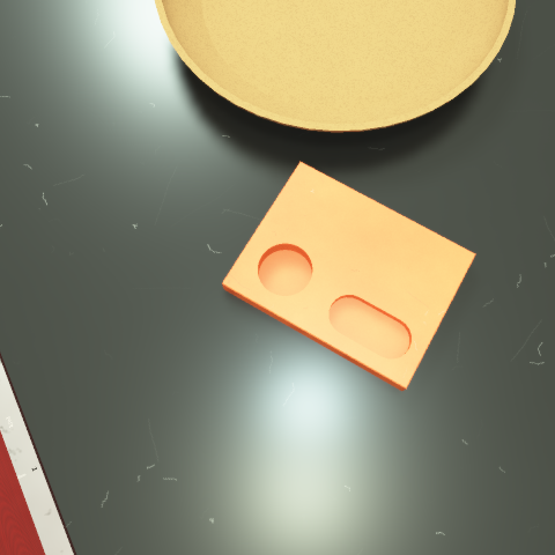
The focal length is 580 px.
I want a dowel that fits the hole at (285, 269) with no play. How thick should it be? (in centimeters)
3.0
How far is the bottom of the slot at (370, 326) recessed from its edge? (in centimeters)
0.6
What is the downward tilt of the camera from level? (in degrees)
73
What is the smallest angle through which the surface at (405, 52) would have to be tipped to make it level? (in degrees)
0
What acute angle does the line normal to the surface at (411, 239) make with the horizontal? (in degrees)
90
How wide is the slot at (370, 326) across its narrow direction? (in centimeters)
2.3
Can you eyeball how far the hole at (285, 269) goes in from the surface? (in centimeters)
1.1
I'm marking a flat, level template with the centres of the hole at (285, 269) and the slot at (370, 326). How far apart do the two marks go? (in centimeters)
5.5
